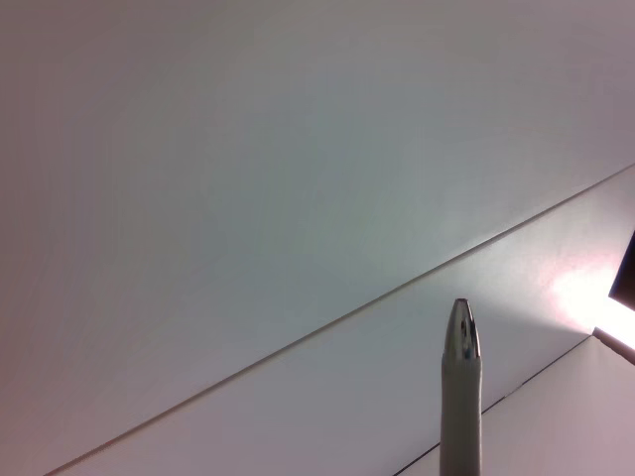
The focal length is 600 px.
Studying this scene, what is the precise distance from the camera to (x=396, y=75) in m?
0.489

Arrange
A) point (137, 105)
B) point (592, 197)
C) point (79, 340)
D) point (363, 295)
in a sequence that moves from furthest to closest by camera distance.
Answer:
point (592, 197) > point (363, 295) > point (79, 340) > point (137, 105)

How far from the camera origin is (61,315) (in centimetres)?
41.8

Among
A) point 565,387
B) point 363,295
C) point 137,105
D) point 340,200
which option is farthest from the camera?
point 565,387

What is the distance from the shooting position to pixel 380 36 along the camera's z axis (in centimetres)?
45.9

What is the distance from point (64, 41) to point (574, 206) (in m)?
0.678

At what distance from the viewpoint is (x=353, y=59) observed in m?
0.455

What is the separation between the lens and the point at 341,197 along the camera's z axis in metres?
0.522

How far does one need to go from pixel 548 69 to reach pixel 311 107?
0.956 feet

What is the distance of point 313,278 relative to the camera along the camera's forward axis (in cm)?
55.2

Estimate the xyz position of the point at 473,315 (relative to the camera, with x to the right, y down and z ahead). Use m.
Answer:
(0.213, 0.098, 0.791)

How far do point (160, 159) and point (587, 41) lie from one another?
46.9cm

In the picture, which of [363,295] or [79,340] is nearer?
[79,340]

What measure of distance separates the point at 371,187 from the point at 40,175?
27.8 centimetres

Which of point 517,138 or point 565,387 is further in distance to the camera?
point 565,387

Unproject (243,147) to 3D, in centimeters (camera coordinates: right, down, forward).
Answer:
(-4.9, -6.8, 43.7)

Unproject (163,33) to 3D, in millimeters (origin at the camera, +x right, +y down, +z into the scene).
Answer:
(-89, -125, 366)

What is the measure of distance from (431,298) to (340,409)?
16.6 centimetres

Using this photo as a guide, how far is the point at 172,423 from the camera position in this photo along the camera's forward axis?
21.13 inches

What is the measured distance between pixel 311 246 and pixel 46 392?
236mm

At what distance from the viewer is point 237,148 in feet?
1.424

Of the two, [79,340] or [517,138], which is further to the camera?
[517,138]

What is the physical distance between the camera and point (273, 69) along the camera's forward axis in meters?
0.420
